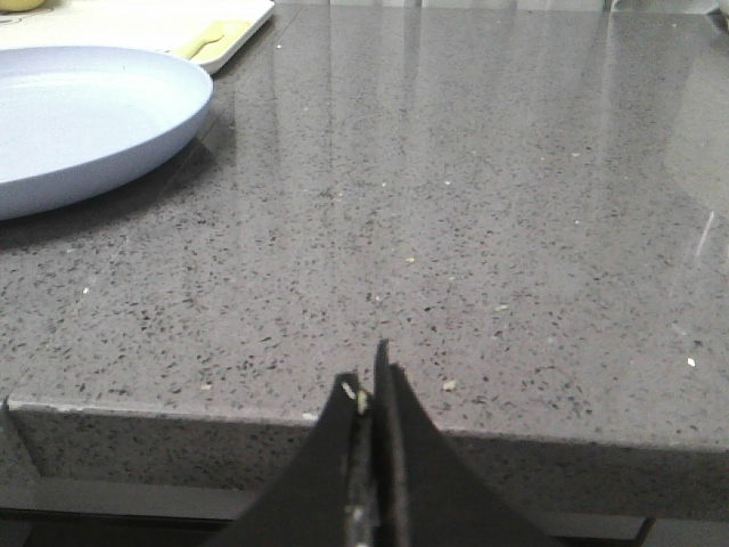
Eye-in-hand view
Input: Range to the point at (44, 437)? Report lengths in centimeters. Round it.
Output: ~18 cm.
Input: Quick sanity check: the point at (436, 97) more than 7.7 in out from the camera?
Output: Yes.
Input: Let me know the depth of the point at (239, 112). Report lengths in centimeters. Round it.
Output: ~39 cm.
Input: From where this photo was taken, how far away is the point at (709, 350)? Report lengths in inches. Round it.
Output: ~8 in.
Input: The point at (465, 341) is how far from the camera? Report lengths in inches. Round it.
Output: ~8 in.
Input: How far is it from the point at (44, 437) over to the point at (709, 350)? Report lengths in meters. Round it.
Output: ~0.22 m.
